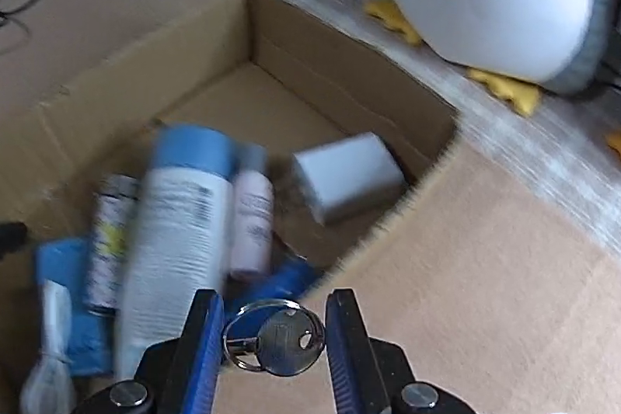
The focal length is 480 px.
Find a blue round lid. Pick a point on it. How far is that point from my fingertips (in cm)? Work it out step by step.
Where the fingertips would meet: at (277, 312), depth: about 12.9 cm
Blue round lid: at (194, 147), depth: about 24.9 cm
Ahead = object depth - fingertip depth = 24.9 - 12.9 = 12.0 cm
Right of the fingertips: about -4.2 cm
Down from the fingertips: about -5.3 cm
Distance = sqrt(ahead^2 + right^2 + down^2) = sqrt(12.0^2 + (-4.2)^2 + (-5.3)^2) = 13.8 cm
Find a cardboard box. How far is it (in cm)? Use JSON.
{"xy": [251, 67], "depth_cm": 32.3}
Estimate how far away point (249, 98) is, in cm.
30.7
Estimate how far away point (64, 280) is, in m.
0.23
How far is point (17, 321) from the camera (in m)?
0.23
